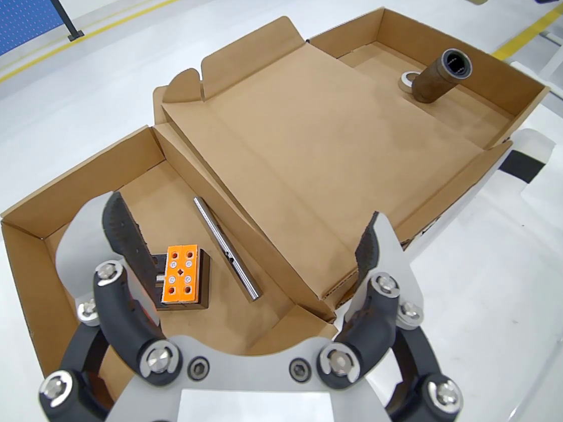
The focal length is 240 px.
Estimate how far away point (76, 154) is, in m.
1.381
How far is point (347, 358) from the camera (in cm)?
5.7
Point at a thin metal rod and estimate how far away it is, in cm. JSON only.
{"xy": [227, 248], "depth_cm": 28.5}
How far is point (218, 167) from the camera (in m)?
0.272
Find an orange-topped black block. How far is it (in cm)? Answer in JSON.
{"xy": [181, 275], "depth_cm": 23.6}
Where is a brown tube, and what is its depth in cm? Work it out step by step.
Pixel: (442, 77)
Endpoints: (429, 65), (451, 89)
Apparent span = √((451 − 429)² + (89 − 65)²) = 33 px
Actual span ≈ 4.9 cm
Depth = focal length × actual span ÷ apparent span = 240 × 4.9 ÷ 33 = 35.6 cm
